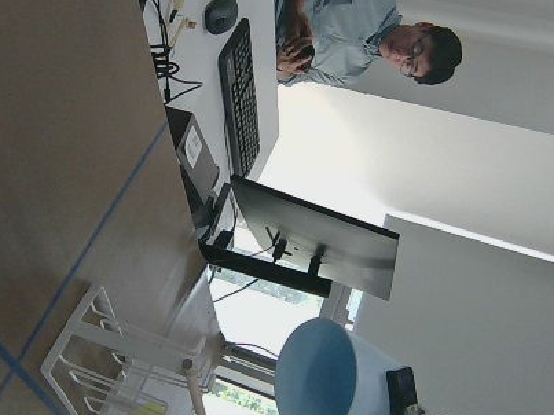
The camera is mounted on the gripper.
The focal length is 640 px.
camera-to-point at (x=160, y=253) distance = 102.8 cm
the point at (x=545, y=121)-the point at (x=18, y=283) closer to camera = the point at (x=18, y=283)
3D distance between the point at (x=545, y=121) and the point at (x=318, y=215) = 151.2 cm
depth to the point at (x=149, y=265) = 99.7 cm
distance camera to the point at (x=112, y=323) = 89.9 cm
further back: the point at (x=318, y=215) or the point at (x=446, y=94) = the point at (x=446, y=94)
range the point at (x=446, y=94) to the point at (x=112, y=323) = 184.6 cm
